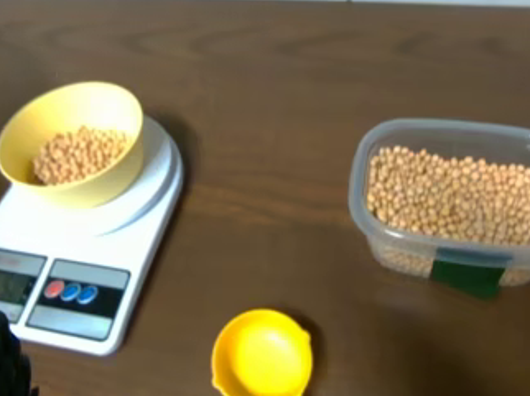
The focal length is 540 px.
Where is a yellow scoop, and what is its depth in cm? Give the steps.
Pixel: (262, 350)
Edge pixels: (222, 392), (308, 381)
Apparent span = √((308 - 222)² + (392 - 381)²) = 87 px
True span ≈ 5.6 cm
Depth = focal length · true span / apparent span = 540 · 5.6 / 87 = 34.8 cm
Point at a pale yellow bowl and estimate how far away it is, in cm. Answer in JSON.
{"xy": [97, 105], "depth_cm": 46.7}
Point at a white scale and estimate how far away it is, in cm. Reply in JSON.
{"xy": [56, 260], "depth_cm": 42.0}
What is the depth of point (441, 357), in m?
0.36
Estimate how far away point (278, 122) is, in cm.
53.4
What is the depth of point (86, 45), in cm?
65.6
